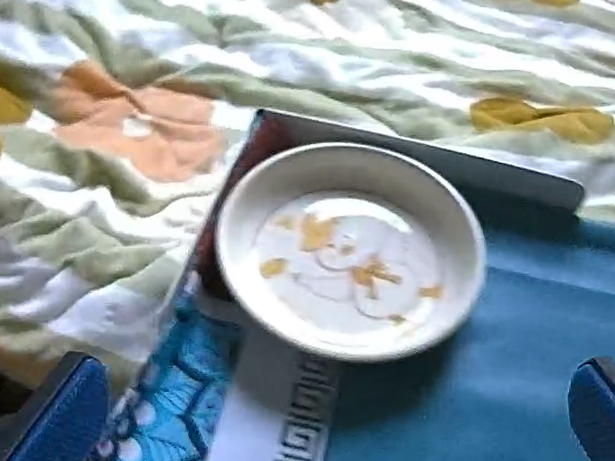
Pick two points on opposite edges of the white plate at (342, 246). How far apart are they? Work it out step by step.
True size ≈ 17.5 cm
Edge pixels: (221, 213), (479, 291)
Size in the image = √((479 − 221)² + (291 − 213)²) = 270 px
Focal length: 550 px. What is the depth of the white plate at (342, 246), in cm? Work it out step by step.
Distance = focal length × true size / size in the image = 550 × 17.5 / 270 = 35.6 cm
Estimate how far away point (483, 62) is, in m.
0.887
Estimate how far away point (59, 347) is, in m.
0.495
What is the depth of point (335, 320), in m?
0.344
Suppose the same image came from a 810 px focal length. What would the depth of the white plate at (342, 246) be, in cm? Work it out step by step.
Distance = focal length × true size / size in the image = 810 × 17.5 / 270 = 52.5 cm
